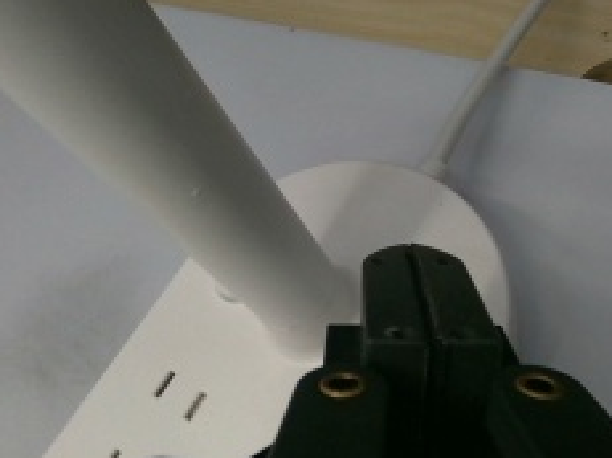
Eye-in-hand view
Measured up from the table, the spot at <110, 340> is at 0 millimeters.
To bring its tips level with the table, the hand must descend 62 millimeters.
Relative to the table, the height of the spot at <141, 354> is 30 millimeters.
